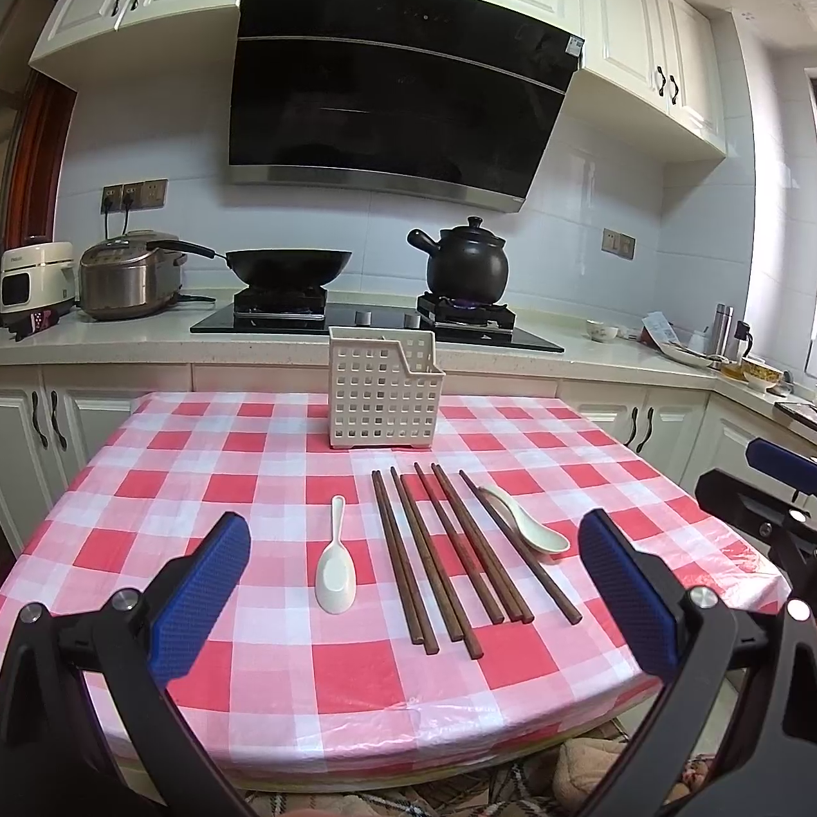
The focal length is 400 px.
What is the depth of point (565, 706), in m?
0.198
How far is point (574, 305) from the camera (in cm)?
141.1
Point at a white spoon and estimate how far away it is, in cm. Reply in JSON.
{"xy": [336, 570], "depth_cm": 28.7}
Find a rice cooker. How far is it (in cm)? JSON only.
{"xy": [127, 280], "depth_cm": 72.4}
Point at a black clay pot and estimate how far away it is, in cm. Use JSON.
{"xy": [468, 264], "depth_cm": 90.6}
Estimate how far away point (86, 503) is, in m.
0.309
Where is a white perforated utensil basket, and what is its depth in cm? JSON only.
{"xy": [385, 396], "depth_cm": 50.2}
